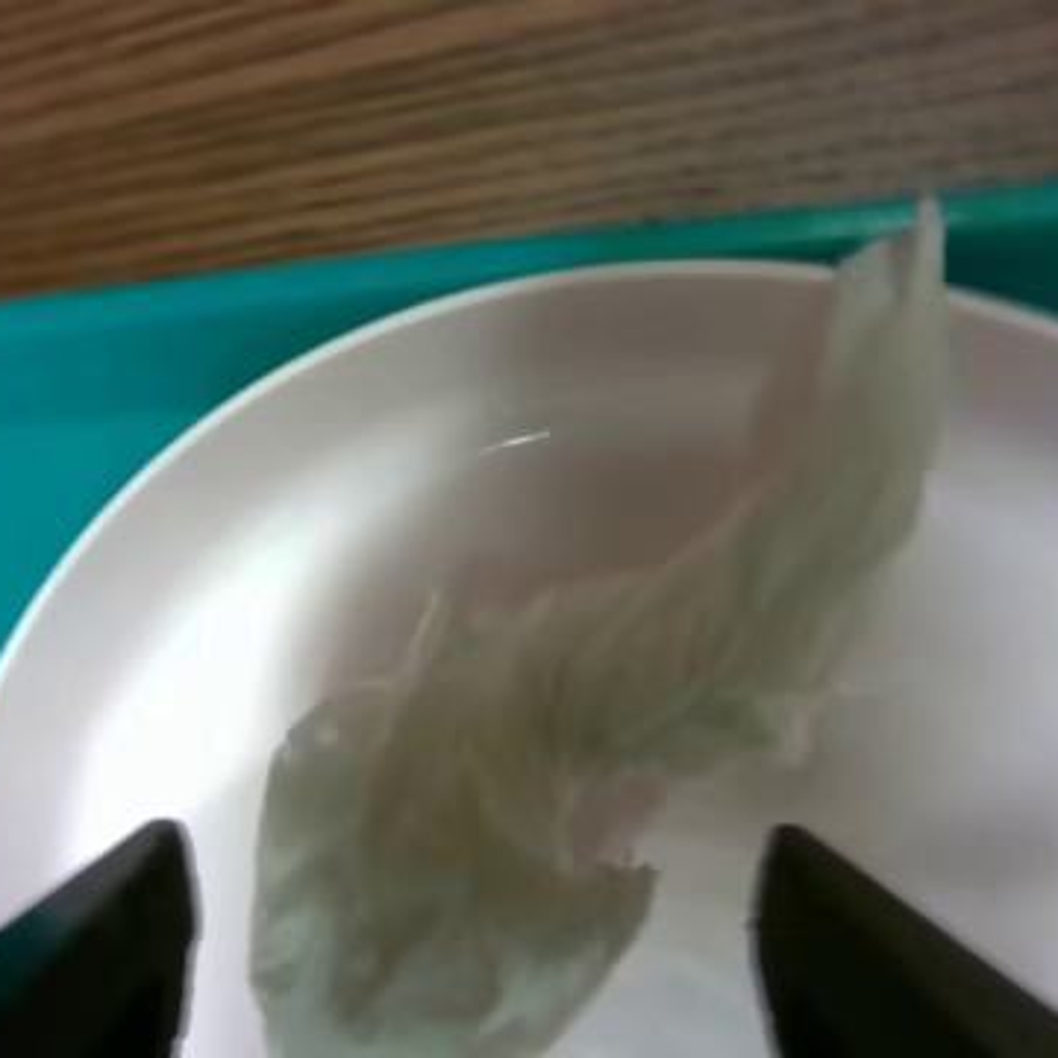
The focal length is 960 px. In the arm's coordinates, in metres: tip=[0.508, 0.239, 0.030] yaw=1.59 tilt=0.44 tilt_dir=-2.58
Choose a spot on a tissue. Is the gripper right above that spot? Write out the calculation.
Tissue: at (565, 733)
Spot straight below the gripper: (505, 814)
Offset right in the picture ~ 0.007 m
Offset up in the picture ~ 0.010 m
Picture right, in the arm's axes = (cos(yaw), sin(yaw)) = (cos(1.59), sin(1.59)) = (-0.019, 1.000)
Picture up, in the arm's axes = (-sin(yaw), cos(yaw)) = (-1.000, -0.019)
Move = offset right * picture right + offset up * picture up = 0.007 * (-0.019, 1.000) + 0.010 * (-1.000, -0.019) = (-0.010, 0.007) m
New position = tip + move = (0.508, 0.239) + (-0.010, 0.007) = (0.498, 0.246) m
Distance to move = sqrt((-0.010)**2 + 0.007**2) = 0.012 m
Lined up (within 0.02 m)? 0.012 < 0.02, so yes
